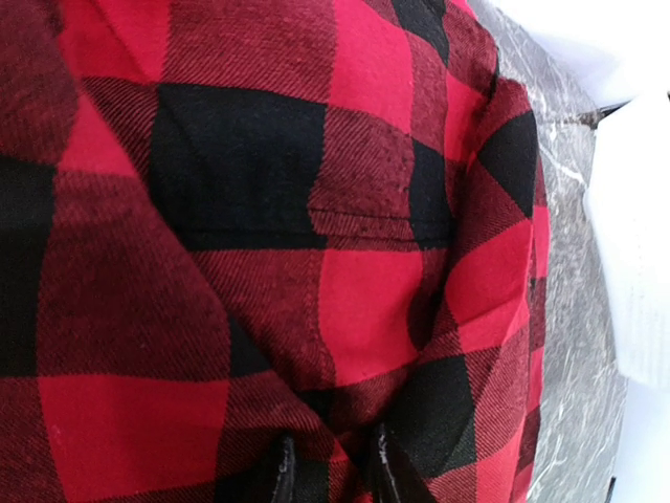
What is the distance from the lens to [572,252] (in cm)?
23.9

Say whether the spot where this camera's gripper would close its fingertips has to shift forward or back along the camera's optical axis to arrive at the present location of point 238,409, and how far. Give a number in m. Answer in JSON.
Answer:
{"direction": "back", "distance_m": 0.022}

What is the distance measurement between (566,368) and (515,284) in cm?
19.3

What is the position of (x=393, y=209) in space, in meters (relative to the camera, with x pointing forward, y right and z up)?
(0.104, 0.020, 0.013)

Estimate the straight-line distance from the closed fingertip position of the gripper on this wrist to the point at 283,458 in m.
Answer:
0.023

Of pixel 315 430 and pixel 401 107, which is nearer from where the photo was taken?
pixel 315 430

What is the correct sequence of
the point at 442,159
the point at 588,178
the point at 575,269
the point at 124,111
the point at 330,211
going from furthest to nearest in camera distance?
the point at 588,178 → the point at 575,269 → the point at 442,159 → the point at 330,211 → the point at 124,111

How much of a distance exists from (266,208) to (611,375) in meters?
0.488

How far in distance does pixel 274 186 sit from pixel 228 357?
0.131ft

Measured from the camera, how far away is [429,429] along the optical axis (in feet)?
0.307

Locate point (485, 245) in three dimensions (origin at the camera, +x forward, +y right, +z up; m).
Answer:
(0.112, 0.053, 0.002)

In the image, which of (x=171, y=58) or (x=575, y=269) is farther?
(x=575, y=269)

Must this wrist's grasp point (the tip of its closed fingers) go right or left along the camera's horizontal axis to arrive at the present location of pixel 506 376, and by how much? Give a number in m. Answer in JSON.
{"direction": "right", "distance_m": 0.055}

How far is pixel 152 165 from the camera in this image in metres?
0.067

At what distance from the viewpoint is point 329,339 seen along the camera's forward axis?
0.091m

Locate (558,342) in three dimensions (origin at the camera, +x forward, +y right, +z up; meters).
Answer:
(0.216, 0.167, -0.064)

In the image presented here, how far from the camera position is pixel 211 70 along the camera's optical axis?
2.86 inches

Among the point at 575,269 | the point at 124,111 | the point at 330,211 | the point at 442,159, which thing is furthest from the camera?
the point at 575,269

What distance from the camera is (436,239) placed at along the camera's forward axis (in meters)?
0.118

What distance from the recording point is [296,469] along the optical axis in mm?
77

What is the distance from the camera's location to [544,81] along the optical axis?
0.249 m

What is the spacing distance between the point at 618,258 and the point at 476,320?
0.918ft

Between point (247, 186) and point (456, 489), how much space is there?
0.111m

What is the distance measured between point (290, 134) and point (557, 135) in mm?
268

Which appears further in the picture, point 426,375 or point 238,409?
point 426,375

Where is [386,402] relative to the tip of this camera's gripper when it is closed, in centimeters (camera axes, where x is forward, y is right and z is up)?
(0.8, 1.6, 0.9)

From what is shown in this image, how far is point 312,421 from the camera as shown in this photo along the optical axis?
0.268ft
